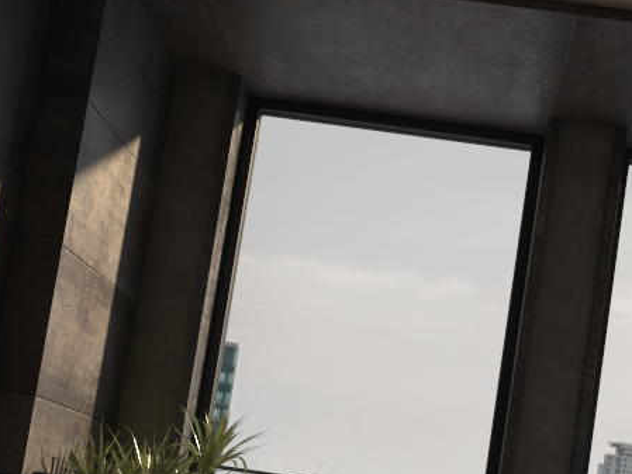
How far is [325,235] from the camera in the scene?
253 inches

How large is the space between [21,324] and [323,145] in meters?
2.15

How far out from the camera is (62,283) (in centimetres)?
505

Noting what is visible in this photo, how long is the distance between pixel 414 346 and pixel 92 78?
2101mm

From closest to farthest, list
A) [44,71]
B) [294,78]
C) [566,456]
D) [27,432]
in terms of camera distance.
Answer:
[27,432]
[44,71]
[566,456]
[294,78]

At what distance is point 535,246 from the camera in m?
6.01

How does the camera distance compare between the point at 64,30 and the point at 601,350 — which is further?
the point at 601,350

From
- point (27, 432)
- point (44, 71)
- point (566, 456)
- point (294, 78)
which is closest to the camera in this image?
point (27, 432)

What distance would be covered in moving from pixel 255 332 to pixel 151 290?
567 mm

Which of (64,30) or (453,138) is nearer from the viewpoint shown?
(64,30)

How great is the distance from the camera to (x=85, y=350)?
5431mm

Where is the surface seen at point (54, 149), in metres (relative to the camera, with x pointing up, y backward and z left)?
(0.33, -5.11, 1.03)

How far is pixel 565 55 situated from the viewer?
5.43m

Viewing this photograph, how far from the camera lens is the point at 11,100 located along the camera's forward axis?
4893 mm

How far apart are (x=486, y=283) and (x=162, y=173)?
5.57ft

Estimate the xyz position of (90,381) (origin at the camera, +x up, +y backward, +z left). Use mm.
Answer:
(-643, -5555, 995)

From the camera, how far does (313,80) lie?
626cm

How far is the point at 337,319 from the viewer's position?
249 inches

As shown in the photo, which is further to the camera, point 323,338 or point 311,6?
point 323,338

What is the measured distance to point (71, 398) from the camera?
5.31 m

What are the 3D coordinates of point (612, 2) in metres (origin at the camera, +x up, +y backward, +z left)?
(0.91, -4.99, -1.17)

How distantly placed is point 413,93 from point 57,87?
181 centimetres

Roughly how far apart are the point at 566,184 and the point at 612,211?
0.26 m
